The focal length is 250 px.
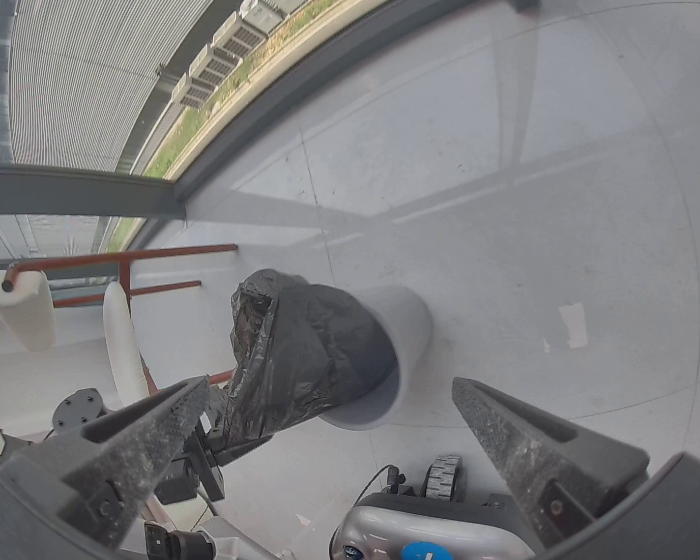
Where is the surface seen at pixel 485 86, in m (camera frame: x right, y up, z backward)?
(0.285, 0.384, -0.401)

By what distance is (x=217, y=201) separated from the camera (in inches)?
34.38

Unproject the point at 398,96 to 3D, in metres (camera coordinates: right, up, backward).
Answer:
(0.118, 0.415, -0.496)

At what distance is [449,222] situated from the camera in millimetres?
487

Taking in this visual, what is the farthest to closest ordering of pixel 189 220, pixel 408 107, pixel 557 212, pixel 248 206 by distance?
1. pixel 189 220
2. pixel 248 206
3. pixel 408 107
4. pixel 557 212

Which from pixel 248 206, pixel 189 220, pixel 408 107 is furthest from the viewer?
pixel 189 220

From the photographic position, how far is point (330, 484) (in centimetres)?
73.2

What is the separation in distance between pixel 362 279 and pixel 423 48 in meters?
0.570

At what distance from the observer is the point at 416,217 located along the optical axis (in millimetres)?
520

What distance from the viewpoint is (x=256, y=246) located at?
2.554 feet

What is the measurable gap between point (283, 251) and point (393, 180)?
1.210 ft

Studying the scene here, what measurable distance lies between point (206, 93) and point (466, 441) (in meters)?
1.188

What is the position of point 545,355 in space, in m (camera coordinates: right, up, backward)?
(0.375, -0.150, -0.416)

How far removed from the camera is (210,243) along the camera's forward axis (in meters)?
0.924

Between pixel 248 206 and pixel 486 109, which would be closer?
pixel 486 109

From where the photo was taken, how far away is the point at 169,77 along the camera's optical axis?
506 millimetres

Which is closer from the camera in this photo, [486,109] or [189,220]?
[486,109]

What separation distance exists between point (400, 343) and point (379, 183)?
37.7 centimetres

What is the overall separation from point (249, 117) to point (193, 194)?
49.7cm

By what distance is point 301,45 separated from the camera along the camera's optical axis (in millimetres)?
497

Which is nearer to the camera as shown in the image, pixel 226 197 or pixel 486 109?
pixel 486 109

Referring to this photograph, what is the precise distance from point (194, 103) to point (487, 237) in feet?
3.028

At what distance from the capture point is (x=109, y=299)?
0.498 metres
